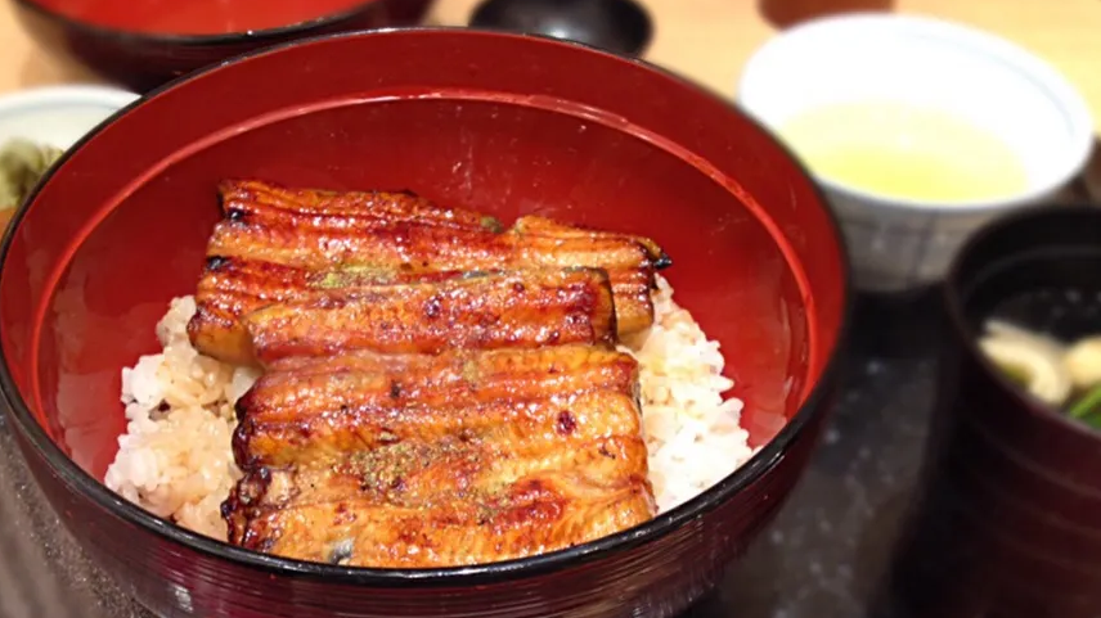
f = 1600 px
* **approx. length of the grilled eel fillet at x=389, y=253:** 8.7 centimetres
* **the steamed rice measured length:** 11.8 centimetres
